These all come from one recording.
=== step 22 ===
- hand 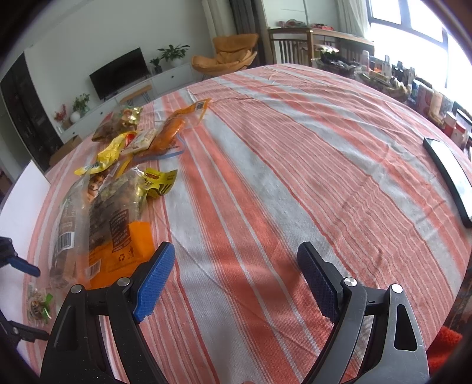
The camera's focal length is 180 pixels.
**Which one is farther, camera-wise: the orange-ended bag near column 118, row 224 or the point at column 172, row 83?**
Of the orange-ended bag near column 118, row 224 and the point at column 172, row 83, the one farther from the camera is the point at column 172, row 83.

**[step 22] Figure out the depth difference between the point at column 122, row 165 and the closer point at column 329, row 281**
The camera's distance to the point at column 122, row 165 is greater than its distance to the point at column 329, row 281 by 156 millimetres.

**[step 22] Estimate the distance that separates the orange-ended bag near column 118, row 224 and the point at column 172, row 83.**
The estimated distance from the point at column 172, row 83 to the orange-ended bag near column 118, row 224 is 2820 millimetres.

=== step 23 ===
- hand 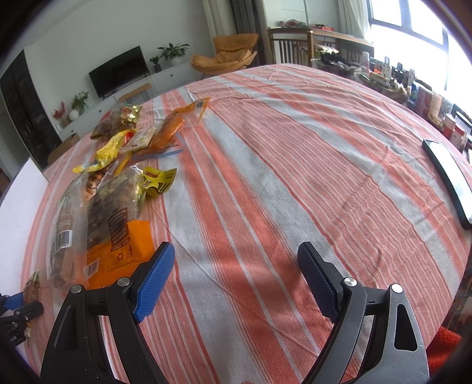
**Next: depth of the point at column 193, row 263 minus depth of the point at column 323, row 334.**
Measured from the camera, the point at column 193, row 263 sits behind the point at column 323, row 334 by 50 millimetres.

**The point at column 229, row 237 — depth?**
The point at column 229, row 237 sits 141 millimetres from the camera.

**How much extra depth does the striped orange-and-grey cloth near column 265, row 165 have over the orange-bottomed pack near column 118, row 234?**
The striped orange-and-grey cloth near column 265, row 165 is farther from the camera than the orange-bottomed pack near column 118, row 234 by 70 millimetres.

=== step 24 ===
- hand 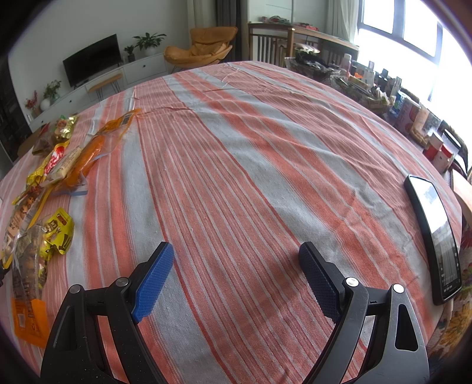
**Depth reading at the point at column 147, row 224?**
The camera is separated from the point at column 147, row 224 by 137 millimetres.

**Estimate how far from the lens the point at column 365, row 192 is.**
Seen from the camera, the point at column 365, row 192 lies at a depth of 154 millimetres.

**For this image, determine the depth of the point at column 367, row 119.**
Measured from the camera, the point at column 367, row 119 is 258 millimetres away.

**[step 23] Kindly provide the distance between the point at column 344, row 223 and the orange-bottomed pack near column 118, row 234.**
As the crow flies, the point at column 344, row 223 to the orange-bottomed pack near column 118, row 234 is 181 millimetres.

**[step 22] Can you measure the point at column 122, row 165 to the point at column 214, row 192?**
Straight-line distance, the point at column 122, row 165 to the point at column 214, row 192: 154 millimetres.

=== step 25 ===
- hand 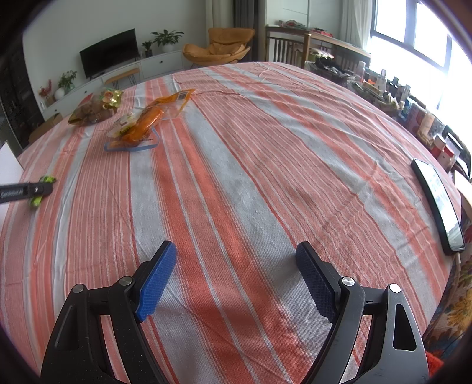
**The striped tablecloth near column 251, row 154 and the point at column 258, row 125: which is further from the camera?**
In terms of distance to the camera, between the striped tablecloth near column 251, row 154 and the point at column 258, row 125 the larger belongs to the point at column 258, row 125.

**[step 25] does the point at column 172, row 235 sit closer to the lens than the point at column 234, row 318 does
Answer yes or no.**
no

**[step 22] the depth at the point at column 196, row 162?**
The point at column 196, row 162 appears at a camera distance of 212 millimetres.

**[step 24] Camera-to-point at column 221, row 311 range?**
From where the picture was taken, the point at column 221, row 311 is about 99 millimetres away.

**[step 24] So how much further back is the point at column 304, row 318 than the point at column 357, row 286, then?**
Seen from the camera, the point at column 304, row 318 lies further off than the point at column 357, row 286 by about 32 millimetres.

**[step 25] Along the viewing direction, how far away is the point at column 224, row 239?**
The point at column 224, row 239 is at a depth of 131 millimetres.

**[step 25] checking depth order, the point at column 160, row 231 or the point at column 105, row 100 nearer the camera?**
Comparing the point at column 160, row 231 and the point at column 105, row 100, the smaller distance from the camera belongs to the point at column 160, row 231.

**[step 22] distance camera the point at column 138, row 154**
The point at column 138, row 154 has a depth from the camera of 245 millimetres.

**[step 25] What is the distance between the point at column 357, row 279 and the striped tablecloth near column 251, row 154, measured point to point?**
The striped tablecloth near column 251, row 154 lies at a distance from the point at column 357, row 279 of about 158 millimetres.

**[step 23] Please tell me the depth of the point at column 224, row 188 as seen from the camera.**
Relative to the camera, the point at column 224, row 188 sits at a depth of 176 millimetres.

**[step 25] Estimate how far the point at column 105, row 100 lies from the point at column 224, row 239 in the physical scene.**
The vector from the point at column 224, row 239 to the point at column 105, row 100 has a length of 346 millimetres.

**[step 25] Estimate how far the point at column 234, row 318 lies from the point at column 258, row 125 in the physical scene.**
Taking depth into account, the point at column 258, row 125 and the point at column 234, row 318 are 216 millimetres apart.

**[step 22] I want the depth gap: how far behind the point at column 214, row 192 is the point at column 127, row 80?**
From the viewpoint, the point at column 127, row 80 is farther than the point at column 214, row 192 by approximately 1867 millimetres.

